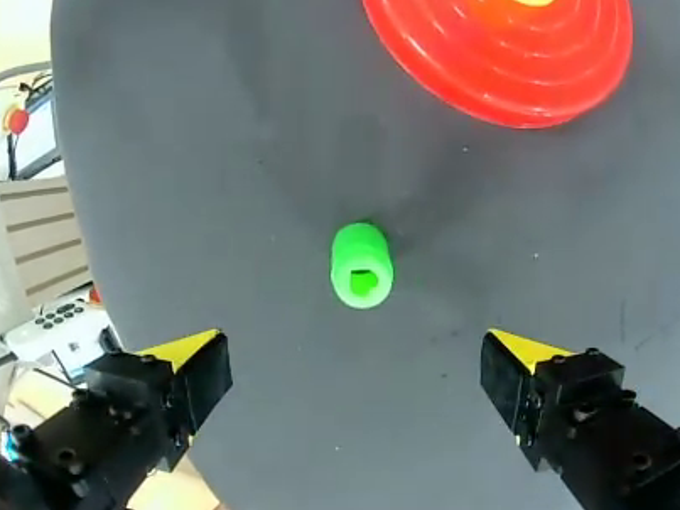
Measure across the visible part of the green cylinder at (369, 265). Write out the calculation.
True size ≈ 2.2 cm
Opposite edges: (331, 265), (392, 265)
Size in the image = 392 - 331 = 61 px
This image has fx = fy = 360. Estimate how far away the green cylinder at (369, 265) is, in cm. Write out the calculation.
Depth = focal length * true size / size in the image = 360 * 2.2 / 61 = 13.0 cm
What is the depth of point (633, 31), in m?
0.168
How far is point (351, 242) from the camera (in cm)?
14.9
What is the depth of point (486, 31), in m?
0.147
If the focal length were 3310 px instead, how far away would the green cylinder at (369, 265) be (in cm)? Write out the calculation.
Depth = focal length * true size / size in the image = 3310 * 2.2 / 61 = 119.4 cm
